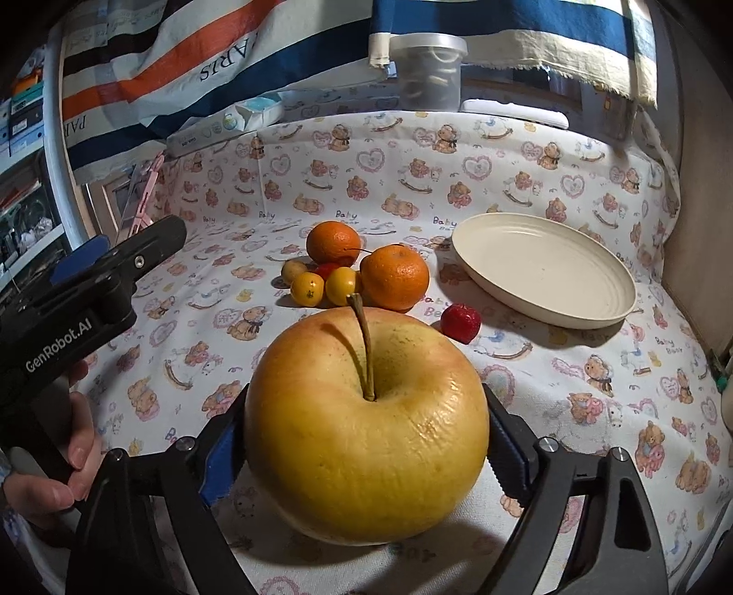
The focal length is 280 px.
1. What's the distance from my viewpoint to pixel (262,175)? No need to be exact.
around 37 cm
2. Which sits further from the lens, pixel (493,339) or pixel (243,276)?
pixel (243,276)
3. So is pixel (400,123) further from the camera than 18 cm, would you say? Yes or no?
yes
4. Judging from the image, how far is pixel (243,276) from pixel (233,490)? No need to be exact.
around 22 cm
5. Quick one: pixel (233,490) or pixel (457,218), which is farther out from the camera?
pixel (457,218)
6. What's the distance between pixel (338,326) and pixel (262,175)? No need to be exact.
around 37 cm
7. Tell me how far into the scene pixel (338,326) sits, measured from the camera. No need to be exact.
around 9 cm
